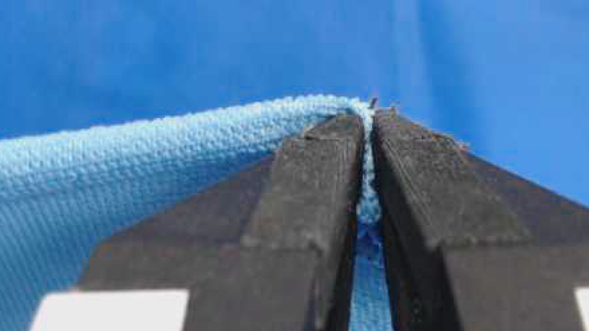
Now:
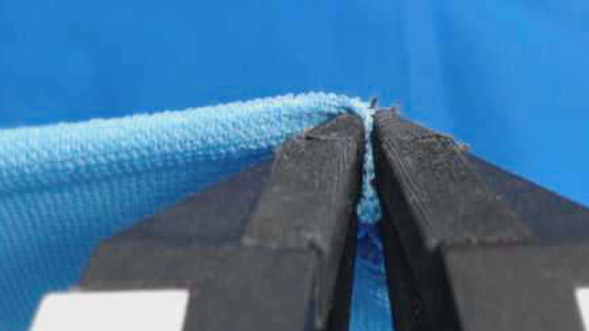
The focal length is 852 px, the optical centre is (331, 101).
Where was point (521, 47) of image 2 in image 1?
[475, 3]
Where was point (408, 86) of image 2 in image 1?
[388, 34]
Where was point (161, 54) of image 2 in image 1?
[199, 13]
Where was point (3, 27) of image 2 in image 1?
out of view
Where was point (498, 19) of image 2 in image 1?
out of view
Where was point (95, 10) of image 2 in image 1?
out of view
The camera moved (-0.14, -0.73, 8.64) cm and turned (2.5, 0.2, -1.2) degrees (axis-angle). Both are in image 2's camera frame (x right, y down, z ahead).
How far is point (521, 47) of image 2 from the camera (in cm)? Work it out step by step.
In image 1: (475, 3)
Lens distortion: small
Without the rotation = (475, 3) rotated by (-2.5, -0.2, 1.2) degrees = (473, 44)
Disparity in x = 473 − 521 = -48 px
Pixels from centre = 473 − 331 = 142 px
Depth = (focal length × move right − pixels from centre × move ahead) ÷ disparity = (852 × (-0.14) − 142 × 8.64) ÷ (-48) = (-119.28 − 1226.88) ÷ (-48) = -1346.16 ÷ (-48) = 28.0 cm
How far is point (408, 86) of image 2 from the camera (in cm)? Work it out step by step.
In image 1: (388, 34)
Lens distortion: small
Without the rotation = (388, 34) rotated by (-2.5, -0.2, 1.2) degrees = (386, 72)
Disparity in x = 386 − 408 = -22 px
Pixels from centre = 386 − 331 = 55 px
Depth = (focal length × move right − pixels from centre × move ahead) ÷ disparity = (852 × (-0.14) − 55 × 8.64) ÷ (-22) = (-119.28 − 475.2) ÷ (-22) = -594.48 ÷ (-22) = 27.0 cm
